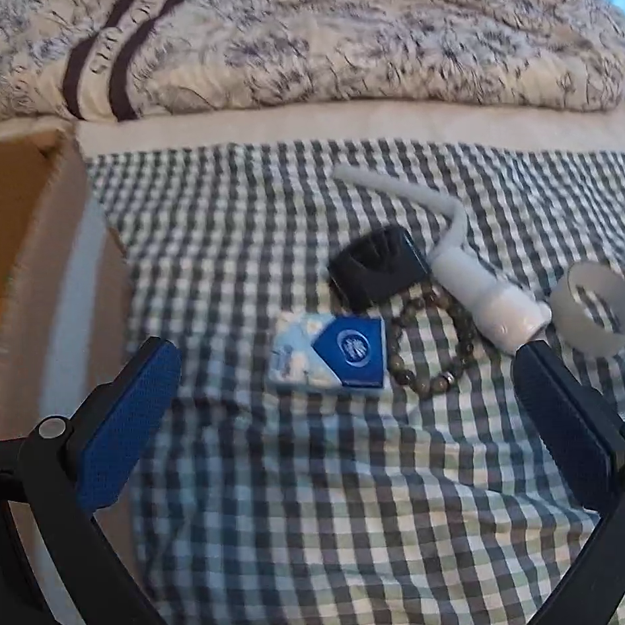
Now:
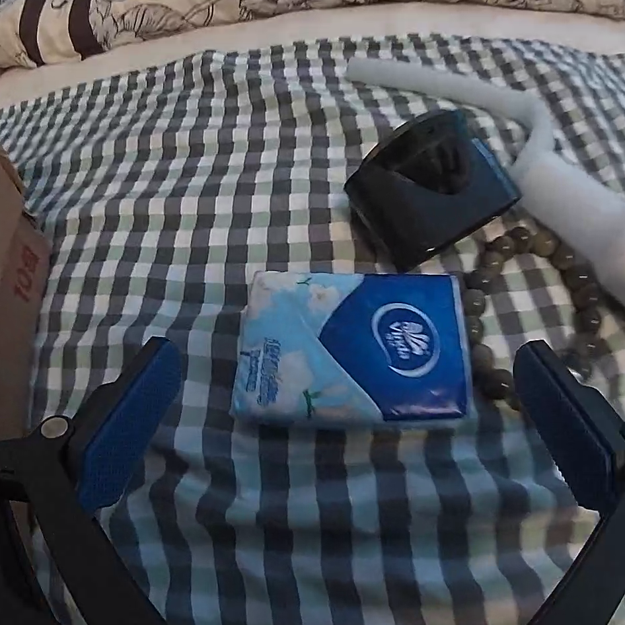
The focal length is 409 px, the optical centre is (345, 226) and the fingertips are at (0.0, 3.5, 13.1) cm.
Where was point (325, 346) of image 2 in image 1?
[314, 349]
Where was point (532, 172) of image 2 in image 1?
[441, 257]
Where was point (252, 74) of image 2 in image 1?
[265, 169]
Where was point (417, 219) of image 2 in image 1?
[366, 286]
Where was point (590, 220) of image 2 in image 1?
[471, 289]
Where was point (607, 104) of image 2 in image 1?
[517, 200]
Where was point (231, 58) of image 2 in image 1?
[249, 152]
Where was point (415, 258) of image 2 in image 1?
[364, 307]
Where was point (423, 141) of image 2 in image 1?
[373, 241]
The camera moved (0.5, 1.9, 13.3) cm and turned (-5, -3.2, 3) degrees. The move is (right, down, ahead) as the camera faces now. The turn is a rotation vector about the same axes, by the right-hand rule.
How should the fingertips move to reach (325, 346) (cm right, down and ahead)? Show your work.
Match in image 1: (314, 349)
Lens distortion: too large to triangulate
Depth by eye ≈ 12.2 cm
Right of the camera = (x − centre x) × depth ÷ focal length = (325 − 345) × 12.2 ÷ 409 = -0.6 cm
Down from the camera = (y − centre y) × depth ÷ focal length = (346 − 226) × 12.2 ÷ 409 = 3.6 cm
From the fingertips = (right, down, depth) − fingertips = (-0.6, 3.6, 12.2) − (0.0, 3.5, 13.1) = (-0.6, 0.1, -0.9) cm
Between the fingers? yes
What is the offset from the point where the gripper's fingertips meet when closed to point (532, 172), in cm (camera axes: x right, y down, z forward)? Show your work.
Match in image 1: (441, 257)
Lens distortion: too large to triangulate
Depth by eye ≈ 17.5 cm
Right of the camera ≈ 8.8 cm
Down from the camera ≈ -2.6 cm
From the fingertips = (right, down, depth) − fingertips = (8.8, -2.6, 17.5) − (0.0, 3.5, 13.1) = (8.8, -6.1, 4.4) cm
Between the fingers? no
